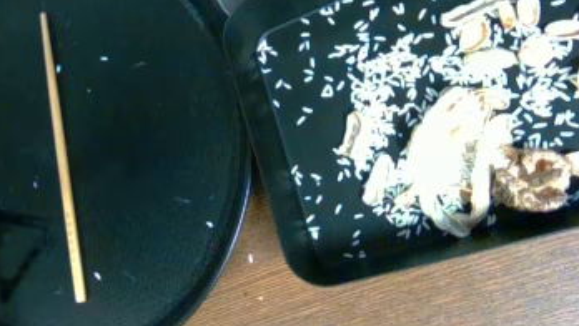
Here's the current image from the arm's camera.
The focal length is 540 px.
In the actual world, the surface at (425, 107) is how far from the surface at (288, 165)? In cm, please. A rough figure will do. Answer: 9 centimeters
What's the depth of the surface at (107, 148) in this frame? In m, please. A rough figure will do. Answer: 0.41 meters
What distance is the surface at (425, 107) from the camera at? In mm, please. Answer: 354 millimeters
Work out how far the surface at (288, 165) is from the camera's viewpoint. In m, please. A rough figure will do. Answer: 0.37 meters
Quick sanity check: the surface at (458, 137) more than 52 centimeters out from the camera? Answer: no
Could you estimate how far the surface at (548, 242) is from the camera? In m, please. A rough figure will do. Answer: 0.34 meters
